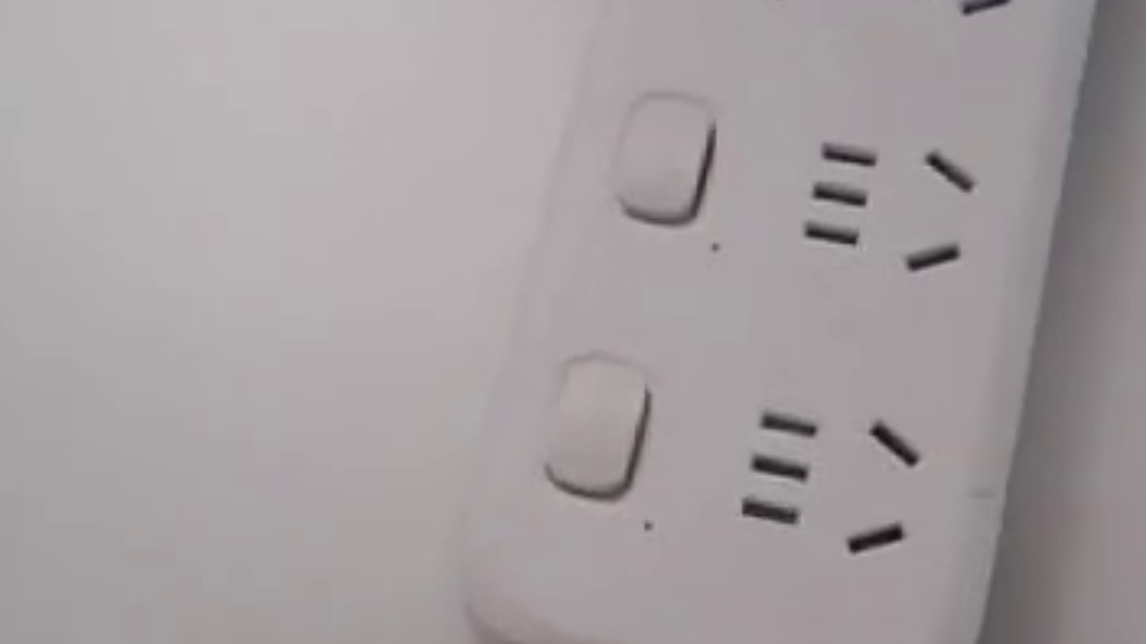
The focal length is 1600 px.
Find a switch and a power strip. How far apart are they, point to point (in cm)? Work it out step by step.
Switch: pixel (603, 398), depth ≈ 21.1 cm
Power strip: pixel (740, 496), depth ≈ 20.7 cm
Difference in the image plane ≈ 2.2 cm
Depth difference = 21.1 − 20.7 = 0.4 cm
Distance = √(difference in the image plane² + depth difference²) = √(2.2² + 0.4²) = 2.2 cm
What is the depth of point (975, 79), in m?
0.226
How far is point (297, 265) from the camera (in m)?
0.252
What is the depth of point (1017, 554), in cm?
23.9
